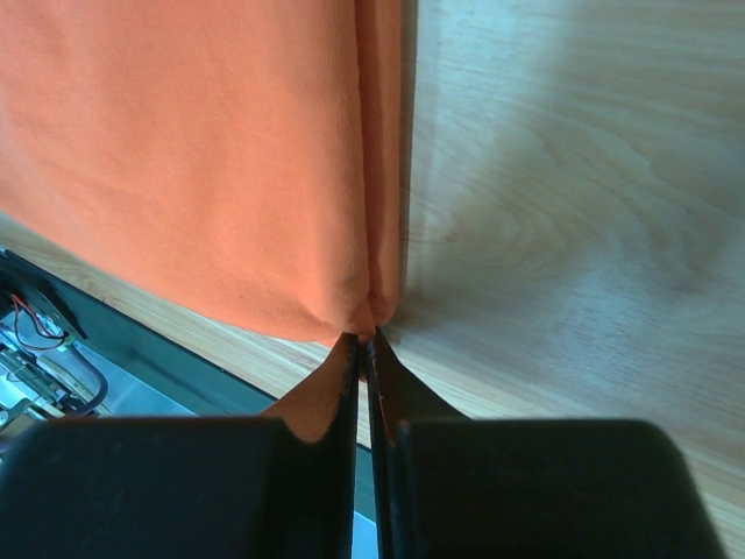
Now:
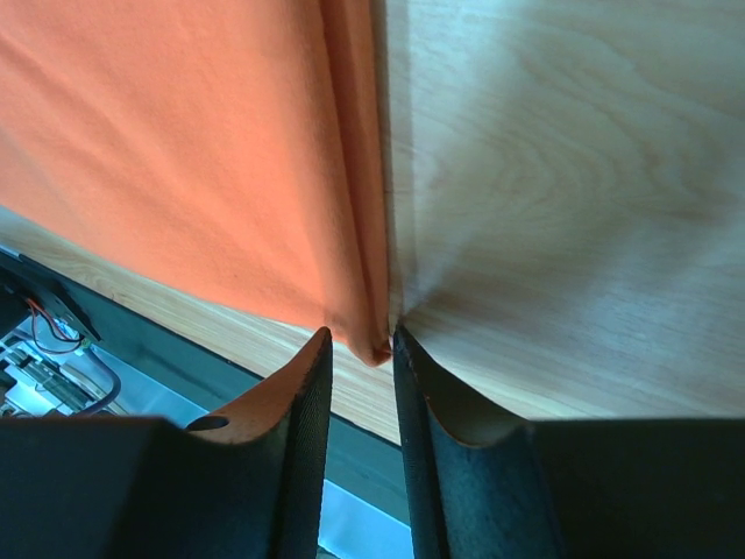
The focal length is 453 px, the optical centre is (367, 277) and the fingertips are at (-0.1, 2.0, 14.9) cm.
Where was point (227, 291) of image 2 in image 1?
[233, 310]
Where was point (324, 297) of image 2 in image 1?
[329, 319]
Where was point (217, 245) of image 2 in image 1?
[227, 269]
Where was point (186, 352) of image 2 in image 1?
[179, 358]
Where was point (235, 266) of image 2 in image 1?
[242, 287]
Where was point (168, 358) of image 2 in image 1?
[158, 362]
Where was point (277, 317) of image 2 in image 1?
[280, 335]
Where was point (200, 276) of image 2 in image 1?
[206, 295]
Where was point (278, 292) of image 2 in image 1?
[284, 313]
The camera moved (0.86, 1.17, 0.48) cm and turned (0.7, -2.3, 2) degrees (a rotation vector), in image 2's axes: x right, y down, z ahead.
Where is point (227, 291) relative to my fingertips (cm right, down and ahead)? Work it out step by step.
Same point in image 1: (233, 310)
Lens distortion: small
Without the rotation = (233, 310) rotated by (-0.7, 2.3, -2) degrees = (254, 319)
Shift in y = 319 - 291 = 28 px
Pixels from centre = 319 - 277 = 42 px
Depth = (focal length * move down - pixels from centre * move ahead) / shift = (453 * 1.17 - 42 * 0.48) / 28 = (530.01 - 20.16) / 28 = 509.85 / 28 = 18.2 cm
Right of the camera = (x - centre x) * depth / focal length = (227 - 367) * 18.2 / 453 = -5.6 cm
Down from the camera = (y - centre y) * depth / focal length = (291 - 277) * 18.2 / 453 = 0.6 cm
From the fingertips = (right, down, depth) - fingertips = (-5.6, 0.6, 18.2) - (-0.1, 2.0, 14.9) = (-5.5, -1.4, 3.3) cm
Is that point where the fingertips would close? no
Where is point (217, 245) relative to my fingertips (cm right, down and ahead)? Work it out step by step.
Same point in image 1: (227, 269)
Lens distortion: small
Without the rotation = (227, 269) rotated by (-0.7, 2.3, -2) degrees = (247, 279)
Shift in y = 279 - 245 = 34 px
Pixels from centre = 279 - 277 = 2 px
Depth = (focal length * move down - pixels from centre * move ahead) / shift = (453 * 1.17 - 2 * 0.48) / 34 = (530.01 - 0.96) / 34 = 529.05 / 34 = 15.6 cm
Right of the camera = (x - centre x) * depth / focal length = (217 - 367) * 15.6 / 453 = -5.2 cm
Down from the camera = (y - centre y) * depth / focal length = (245 - 277) * 15.6 / 453 = -1.1 cm
From the fingertips = (right, down, depth) - fingertips = (-5.2, -1.1, 15.6) - (-0.1, 2.0, 14.9) = (-5.1, -3.1, 0.7) cm
Is that point where the fingertips would close? no
